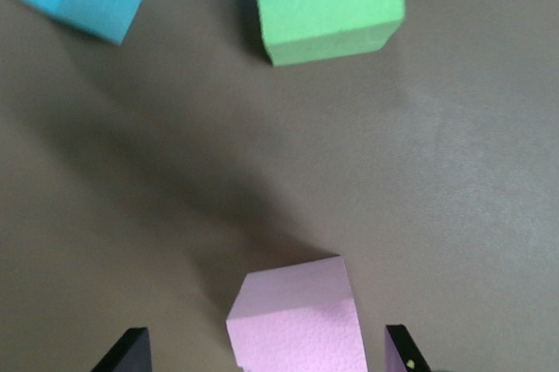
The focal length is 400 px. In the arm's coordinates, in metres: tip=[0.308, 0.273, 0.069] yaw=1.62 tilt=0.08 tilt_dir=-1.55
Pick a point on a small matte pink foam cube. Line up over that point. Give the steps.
Small matte pink foam cube: pixel (293, 323)
Going straight down, the gripper lands at: (272, 319)
Offset right in the picture ≈ 0.009 m
Offset up in the picture ≈ -0.001 m
Picture right, in the arm's axes = (cos(yaw), sin(yaw)) = (cos(1.62), sin(1.62)) = (-0.049, 0.999)
Picture up, in the arm's axes = (-sin(yaw), cos(yaw)) = (-0.999, -0.049)
Move = offset right × picture right + offset up × picture up = 0.009 × (-0.049, 0.999) + (-0.001) × (-0.999, -0.049) = (0.001, 0.009) m
New position = tip + move = (0.308, 0.273) + (0.001, 0.009) = (0.309, 0.282) m
Length of the move = √(0.001² + 0.009²) = 0.009 m
Lined up before the move (within 0.02 m)? 0.009 < 0.02, so yes
